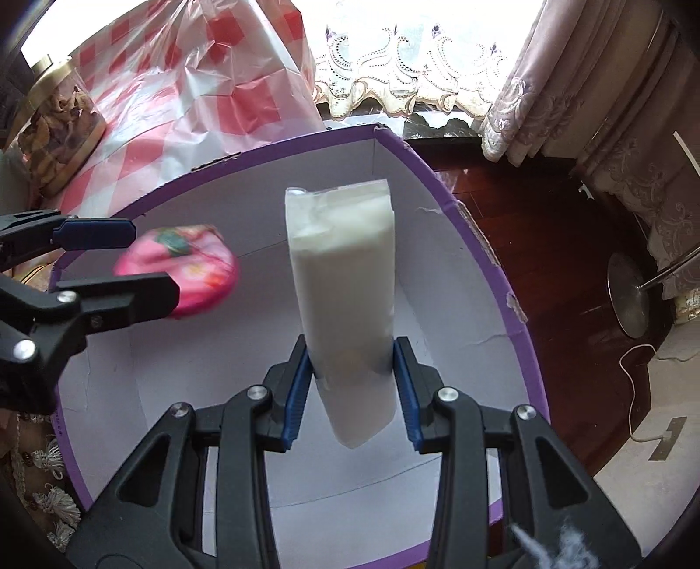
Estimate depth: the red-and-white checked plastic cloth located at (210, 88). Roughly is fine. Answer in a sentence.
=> It's about 18 cm away.
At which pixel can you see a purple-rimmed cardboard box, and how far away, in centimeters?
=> (332, 166), 18 cm
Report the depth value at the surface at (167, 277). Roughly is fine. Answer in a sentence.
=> It's about 8 cm away.
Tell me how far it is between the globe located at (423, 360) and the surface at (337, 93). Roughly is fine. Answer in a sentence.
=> I can't tell, because I don't see any globe.
